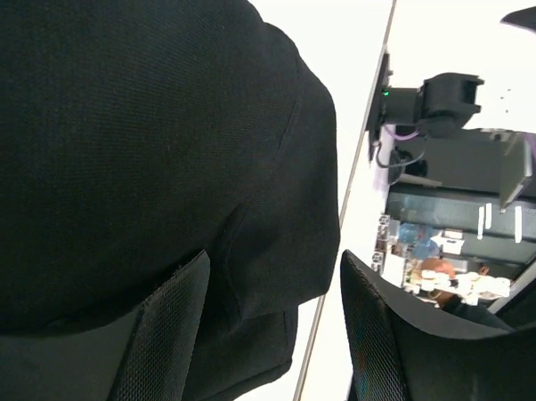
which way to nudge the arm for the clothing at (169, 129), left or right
left
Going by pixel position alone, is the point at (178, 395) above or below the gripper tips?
below
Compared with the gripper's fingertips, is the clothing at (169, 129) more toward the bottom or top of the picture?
top
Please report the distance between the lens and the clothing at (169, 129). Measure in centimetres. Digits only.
10.2
